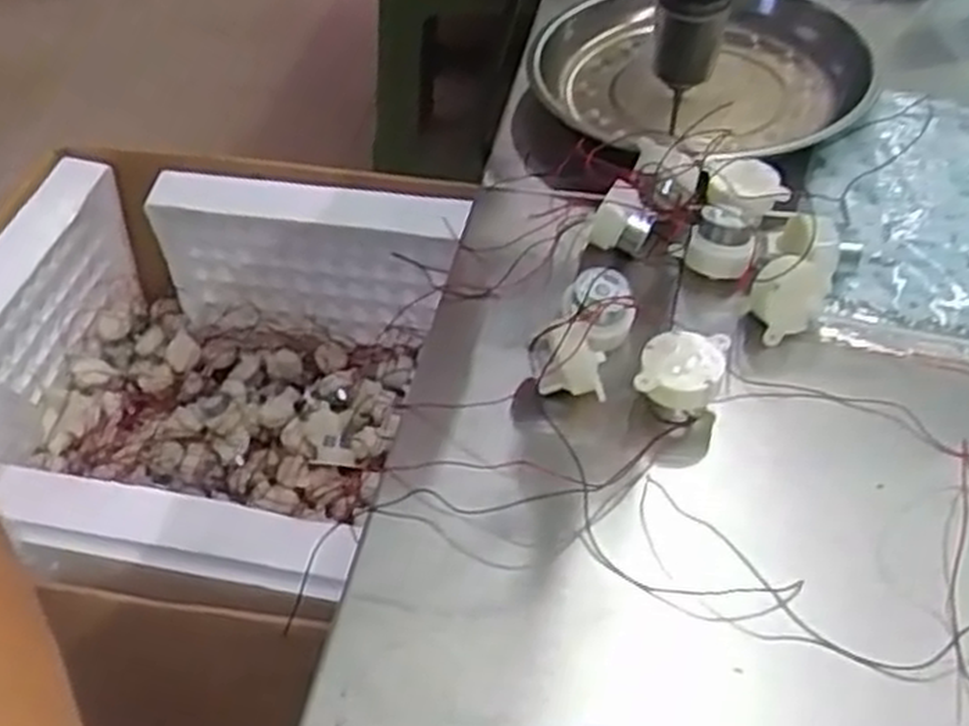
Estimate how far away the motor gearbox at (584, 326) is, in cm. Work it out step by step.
Edge pixels: (599, 267), (551, 394)
Physical size ≈ 5.8 cm
Size in pixels = √((599 − 551)² + (394 − 267)²) = 136 px
Focal length ≈ 990 px
Depth = focal length × physical size / size in pixels = 990 × 5.8 / 136 = 42.2 cm
